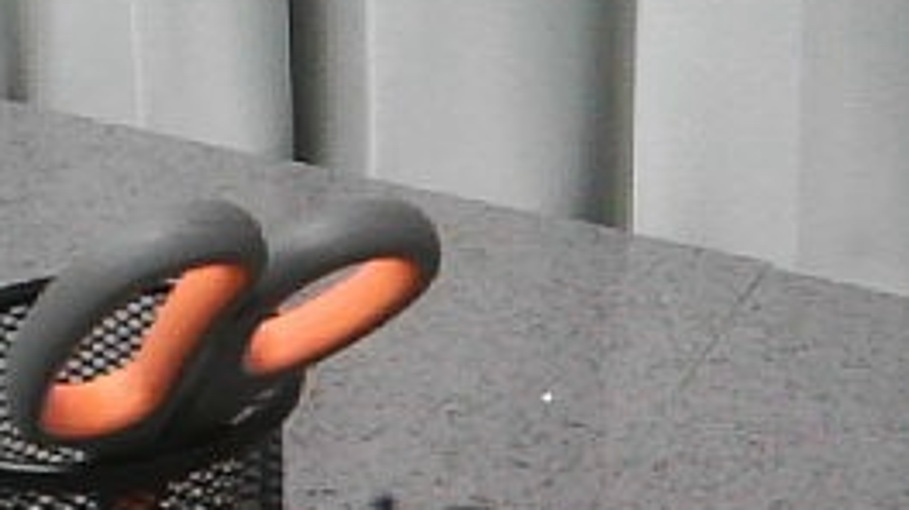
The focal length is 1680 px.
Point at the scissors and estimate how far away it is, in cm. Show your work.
Pixel: (246, 318)
Edges: (12, 416), (411, 207)
Size in the image = sqrt((411 - 12)**2 + (416 - 207)**2) = 450 px
Actual size ~ 8.4 cm
Distance from the camera = focal length * actual size / size in the image = 1680 * 8.4 / 450 = 31.4 cm
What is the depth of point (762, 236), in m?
0.653
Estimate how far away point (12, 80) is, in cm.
81.9
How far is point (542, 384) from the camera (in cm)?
55.8
